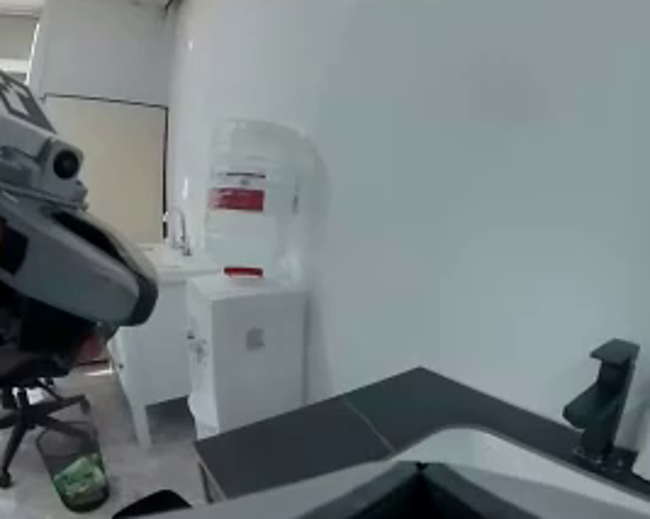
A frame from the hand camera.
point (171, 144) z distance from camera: 277.5 centimetres
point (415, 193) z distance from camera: 76.6 centimetres
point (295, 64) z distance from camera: 120.4 centimetres
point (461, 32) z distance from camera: 65.5 centimetres
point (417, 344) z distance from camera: 76.9 centimetres
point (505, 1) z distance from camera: 56.7 centimetres
